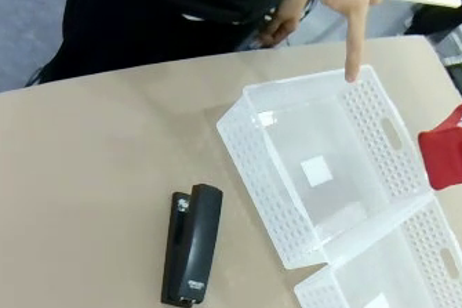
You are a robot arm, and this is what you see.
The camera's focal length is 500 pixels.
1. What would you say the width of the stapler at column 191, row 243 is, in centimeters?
It measures about 4.8cm.
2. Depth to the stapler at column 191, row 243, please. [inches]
The camera is 18.2in from the stapler at column 191, row 243.
